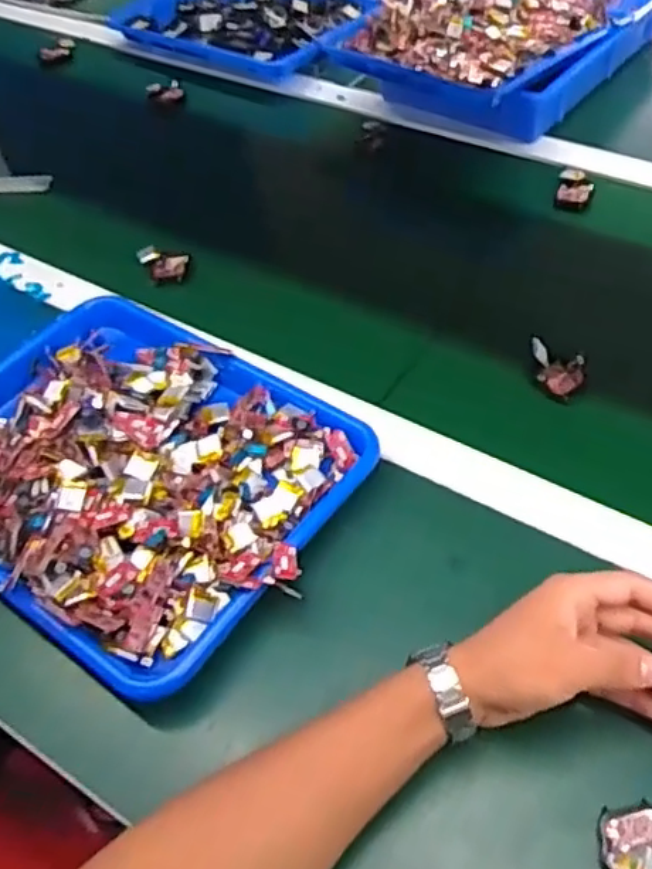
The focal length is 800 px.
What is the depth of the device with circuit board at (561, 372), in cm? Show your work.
Edge pixels: (531, 336), (566, 401)
True span ≈ 6.1 cm
Apparent span = sqrt((566 - 531)^2 + (401 - 336)^2) = 74 px
Depth = focal length * true span / apparent span = 800 * 6.1 / 74 = 65.9 cm
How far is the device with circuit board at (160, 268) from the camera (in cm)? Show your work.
Edge pixels: (136, 258), (190, 268)
True span ≈ 5.6 cm
Apparent span = sqrt((190 - 136)^2 + (268 - 258)^2) = 55 px
Depth = focal length * true span / apparent span = 800 * 5.6 / 55 = 81.5 cm
